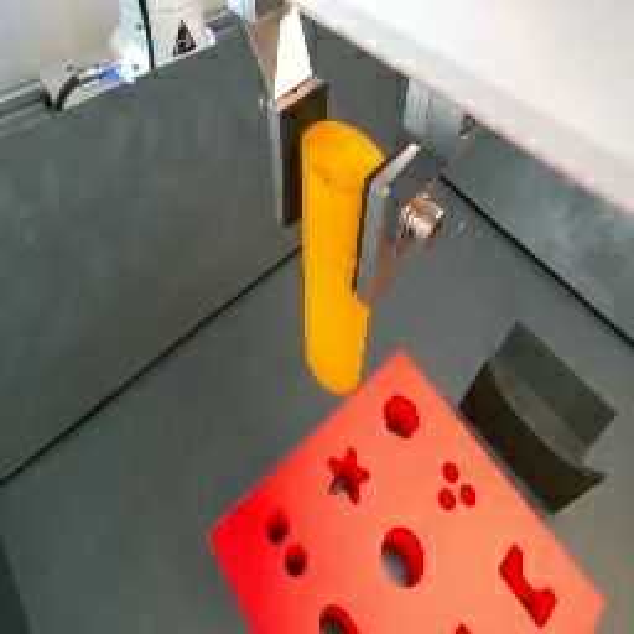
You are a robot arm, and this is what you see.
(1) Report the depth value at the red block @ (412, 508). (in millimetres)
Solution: about 330 mm
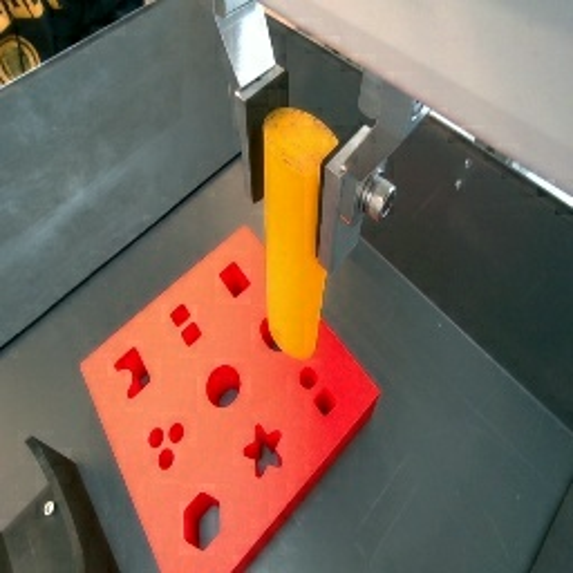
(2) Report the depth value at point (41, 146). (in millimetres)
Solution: about 464 mm
